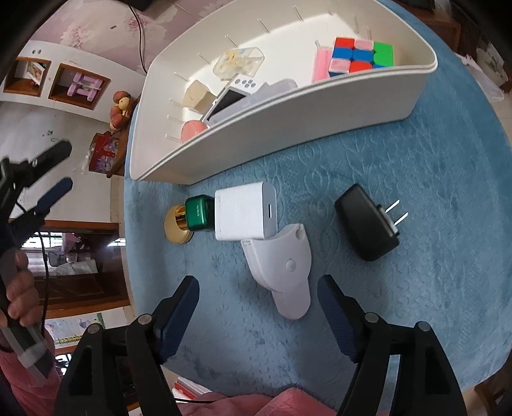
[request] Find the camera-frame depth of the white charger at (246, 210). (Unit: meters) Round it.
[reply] It's roughly 0.16 meters from the lens.
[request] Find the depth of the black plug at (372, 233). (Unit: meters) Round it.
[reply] It's roughly 0.12 meters from the lens.
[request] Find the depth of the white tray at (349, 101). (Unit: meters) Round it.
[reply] It's roughly 0.10 meters from the lens.
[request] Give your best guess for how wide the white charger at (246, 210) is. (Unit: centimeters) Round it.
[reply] Something like 6 centimeters.
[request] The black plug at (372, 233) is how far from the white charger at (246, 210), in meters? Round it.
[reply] They're about 0.10 meters apart.
